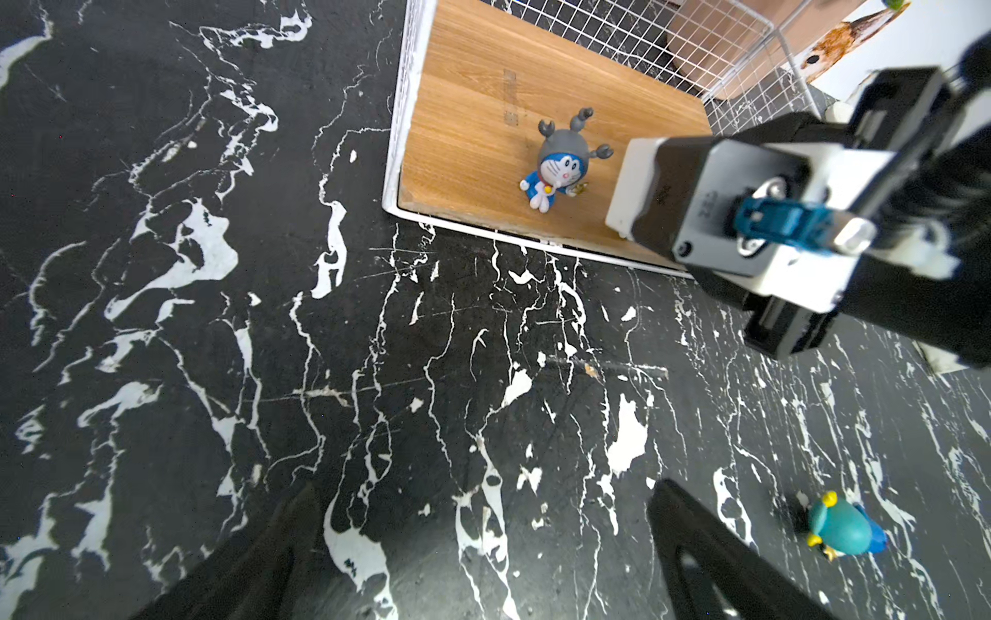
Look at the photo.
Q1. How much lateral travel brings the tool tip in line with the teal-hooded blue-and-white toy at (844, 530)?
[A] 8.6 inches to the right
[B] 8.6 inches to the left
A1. A

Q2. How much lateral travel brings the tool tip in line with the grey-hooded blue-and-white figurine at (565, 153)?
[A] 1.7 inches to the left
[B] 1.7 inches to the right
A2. B

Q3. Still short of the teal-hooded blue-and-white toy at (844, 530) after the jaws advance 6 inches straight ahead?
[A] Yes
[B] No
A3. B

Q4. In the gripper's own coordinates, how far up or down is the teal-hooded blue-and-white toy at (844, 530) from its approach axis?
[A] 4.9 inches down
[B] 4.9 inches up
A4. A

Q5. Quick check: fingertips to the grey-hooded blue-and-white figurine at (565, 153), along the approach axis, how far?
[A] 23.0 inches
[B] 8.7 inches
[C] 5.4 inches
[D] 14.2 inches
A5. C

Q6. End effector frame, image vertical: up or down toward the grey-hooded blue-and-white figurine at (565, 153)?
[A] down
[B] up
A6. B

